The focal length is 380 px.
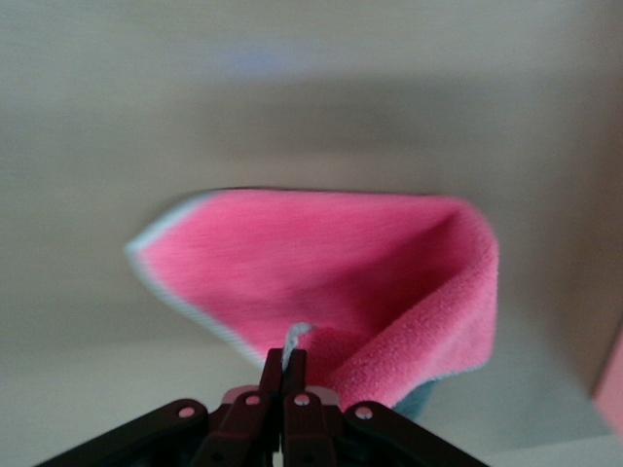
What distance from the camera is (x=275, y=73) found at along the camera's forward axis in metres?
0.161

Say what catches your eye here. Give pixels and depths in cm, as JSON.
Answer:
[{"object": "cloth", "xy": [331, 268], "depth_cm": 20.0}]

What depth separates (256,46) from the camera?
156 mm

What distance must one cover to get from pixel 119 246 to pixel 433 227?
159mm

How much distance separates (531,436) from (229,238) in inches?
11.44

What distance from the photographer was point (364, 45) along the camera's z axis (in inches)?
6.34

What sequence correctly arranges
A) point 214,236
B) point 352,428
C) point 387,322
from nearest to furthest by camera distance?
point 352,428, point 214,236, point 387,322

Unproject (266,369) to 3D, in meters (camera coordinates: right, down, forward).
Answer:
(-0.018, 0.050, 0.141)

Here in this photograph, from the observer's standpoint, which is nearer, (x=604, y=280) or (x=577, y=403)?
(x=604, y=280)

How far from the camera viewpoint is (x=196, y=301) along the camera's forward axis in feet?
0.657

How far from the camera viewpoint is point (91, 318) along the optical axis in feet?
0.658

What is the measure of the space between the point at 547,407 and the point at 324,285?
0.218 metres

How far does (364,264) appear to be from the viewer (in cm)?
20.1

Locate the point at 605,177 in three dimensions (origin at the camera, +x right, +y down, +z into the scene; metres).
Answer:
(0.161, -0.032, 0.205)

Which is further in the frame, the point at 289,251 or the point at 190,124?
the point at 289,251

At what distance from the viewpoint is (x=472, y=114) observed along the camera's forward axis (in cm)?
18.0

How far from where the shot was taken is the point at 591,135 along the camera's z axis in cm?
19.3

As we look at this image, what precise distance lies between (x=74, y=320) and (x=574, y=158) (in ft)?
0.919
